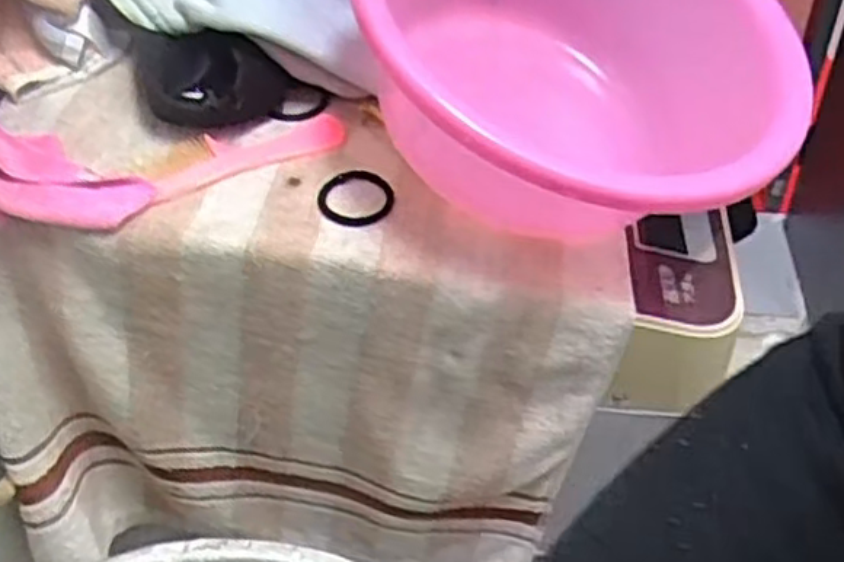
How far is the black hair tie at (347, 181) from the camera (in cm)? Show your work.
Endpoints: (316, 199), (395, 199)
Physical span ≈ 5.8 cm
Span in the image = 395 - 316 = 79 px
Focal length ≈ 930 px
Depth = focal length * physical span / span in the image = 930 * 5.8 / 79 = 68.3 cm
